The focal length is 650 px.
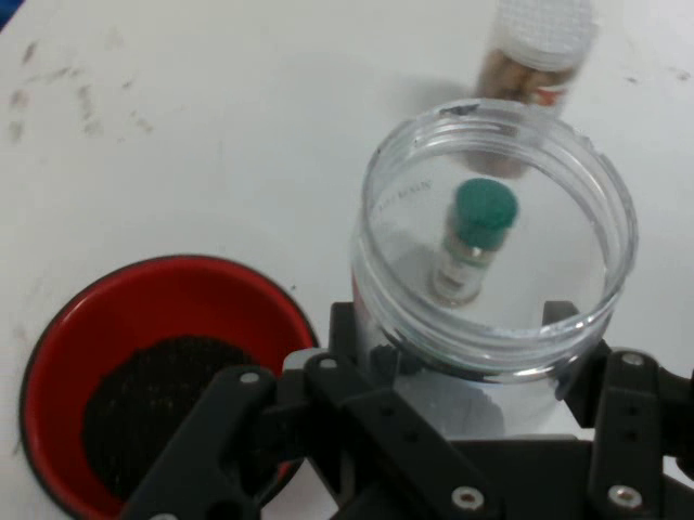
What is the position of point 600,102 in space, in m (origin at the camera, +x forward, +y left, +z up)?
(0.535, -0.204, 0.127)

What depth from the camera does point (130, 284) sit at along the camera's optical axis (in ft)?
1.241

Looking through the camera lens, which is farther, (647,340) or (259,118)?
(259,118)

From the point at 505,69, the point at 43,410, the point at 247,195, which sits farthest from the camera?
the point at 247,195

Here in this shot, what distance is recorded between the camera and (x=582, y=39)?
39.9cm

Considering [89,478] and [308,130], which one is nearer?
[89,478]

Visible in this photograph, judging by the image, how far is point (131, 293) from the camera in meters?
0.382

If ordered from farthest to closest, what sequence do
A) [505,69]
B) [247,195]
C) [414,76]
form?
1. [414,76]
2. [247,195]
3. [505,69]

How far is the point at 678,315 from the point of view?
44.7 cm

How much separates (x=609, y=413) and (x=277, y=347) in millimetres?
280

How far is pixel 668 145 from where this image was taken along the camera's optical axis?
0.518 m

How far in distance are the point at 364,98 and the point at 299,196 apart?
10.8 cm

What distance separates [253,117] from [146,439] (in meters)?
0.259

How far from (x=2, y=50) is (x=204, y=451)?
52.9 cm

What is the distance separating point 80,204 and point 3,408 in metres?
0.148

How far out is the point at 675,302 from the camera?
0.452 metres

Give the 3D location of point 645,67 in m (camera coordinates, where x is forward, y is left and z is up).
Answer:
(0.557, -0.250, 0.161)

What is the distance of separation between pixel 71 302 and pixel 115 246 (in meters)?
0.090

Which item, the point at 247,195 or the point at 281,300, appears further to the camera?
the point at 247,195

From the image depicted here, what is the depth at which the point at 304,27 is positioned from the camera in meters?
0.560

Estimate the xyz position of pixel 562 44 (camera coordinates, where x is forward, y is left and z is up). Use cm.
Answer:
(39.8, -12.9, 12.9)

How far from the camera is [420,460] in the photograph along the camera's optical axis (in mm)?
102

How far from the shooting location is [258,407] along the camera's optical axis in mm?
133
